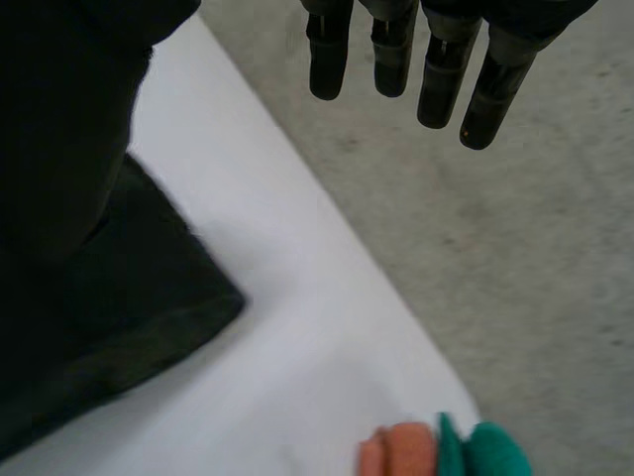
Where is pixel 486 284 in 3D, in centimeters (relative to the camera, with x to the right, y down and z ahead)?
(24.7, 7.0, 55.5)

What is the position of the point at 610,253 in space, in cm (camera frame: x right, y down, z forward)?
(38.1, 2.4, 49.5)

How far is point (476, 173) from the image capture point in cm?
53.0

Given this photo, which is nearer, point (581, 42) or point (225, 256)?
point (225, 256)

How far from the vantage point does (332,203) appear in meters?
0.601

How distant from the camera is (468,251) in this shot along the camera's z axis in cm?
55.5

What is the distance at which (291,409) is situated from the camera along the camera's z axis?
0.873ft

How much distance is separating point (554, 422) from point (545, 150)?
390 mm

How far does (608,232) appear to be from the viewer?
491 mm

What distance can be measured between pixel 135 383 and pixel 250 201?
0.228 meters

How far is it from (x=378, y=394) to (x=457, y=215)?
290 mm

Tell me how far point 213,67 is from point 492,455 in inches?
20.85

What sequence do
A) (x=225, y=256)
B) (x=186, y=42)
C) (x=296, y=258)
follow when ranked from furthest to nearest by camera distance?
(x=186, y=42), (x=296, y=258), (x=225, y=256)

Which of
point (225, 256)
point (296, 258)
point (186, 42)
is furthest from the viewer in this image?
point (186, 42)

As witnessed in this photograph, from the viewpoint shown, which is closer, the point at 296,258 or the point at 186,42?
the point at 296,258

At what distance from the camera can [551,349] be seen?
1.780 ft

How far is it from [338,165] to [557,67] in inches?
11.99

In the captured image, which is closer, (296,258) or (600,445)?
(296,258)

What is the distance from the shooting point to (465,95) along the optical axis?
51.5cm

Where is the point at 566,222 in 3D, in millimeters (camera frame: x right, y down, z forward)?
(330, -16, 505)

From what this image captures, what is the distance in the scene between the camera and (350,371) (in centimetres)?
35.3

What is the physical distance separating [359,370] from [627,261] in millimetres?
388

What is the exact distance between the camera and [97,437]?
0.539 ft
